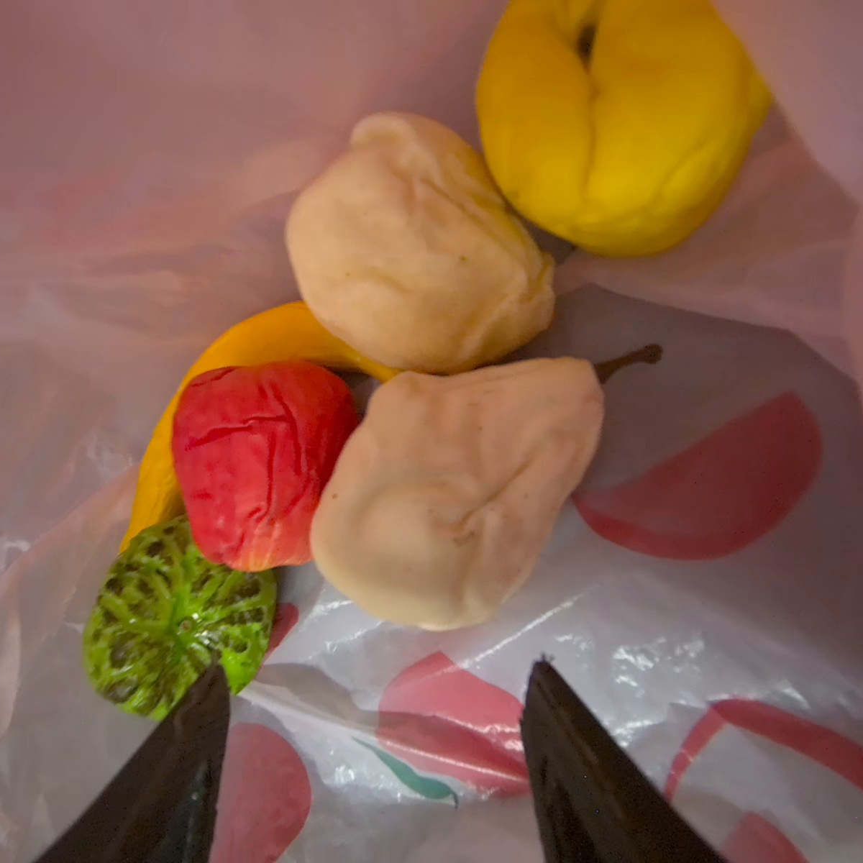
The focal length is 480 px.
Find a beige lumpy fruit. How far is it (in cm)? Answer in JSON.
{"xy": [468, 451], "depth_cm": 12.5}
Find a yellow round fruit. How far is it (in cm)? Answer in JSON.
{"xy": [621, 91], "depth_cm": 11.6}
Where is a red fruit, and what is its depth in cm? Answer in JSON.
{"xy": [262, 421], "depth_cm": 15.4}
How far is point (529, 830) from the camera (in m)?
0.153
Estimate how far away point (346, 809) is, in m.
0.189
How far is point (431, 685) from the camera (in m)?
0.175
